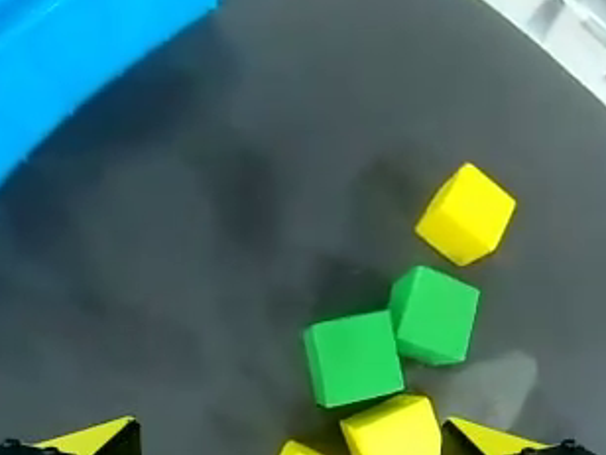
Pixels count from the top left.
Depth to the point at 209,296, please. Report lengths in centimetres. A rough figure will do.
17 centimetres
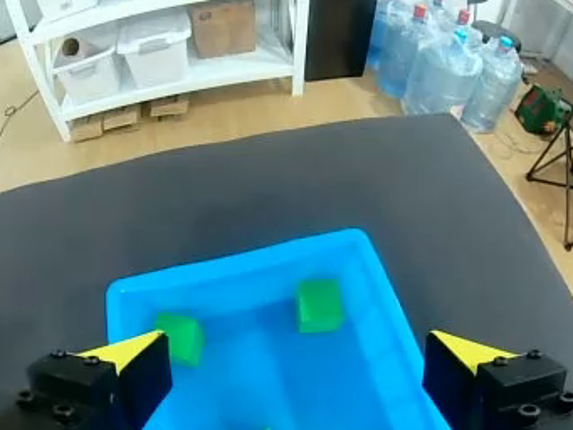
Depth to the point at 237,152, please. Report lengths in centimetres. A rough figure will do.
37 centimetres
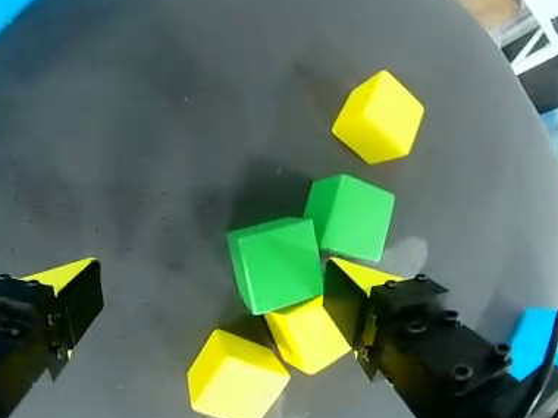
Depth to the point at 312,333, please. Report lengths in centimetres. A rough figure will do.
11 centimetres
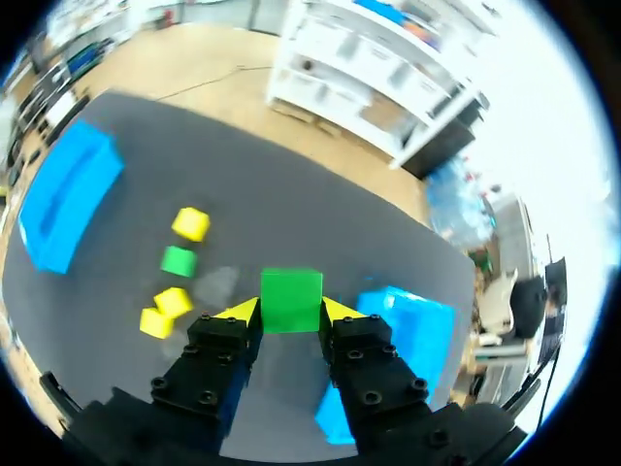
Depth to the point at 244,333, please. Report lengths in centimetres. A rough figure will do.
8 centimetres
